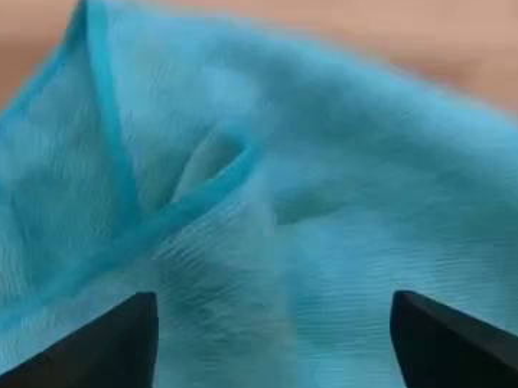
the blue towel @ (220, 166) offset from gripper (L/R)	Left 1.6 cm
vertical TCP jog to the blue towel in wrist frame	Up 2.3 cm
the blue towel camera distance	14.8 cm
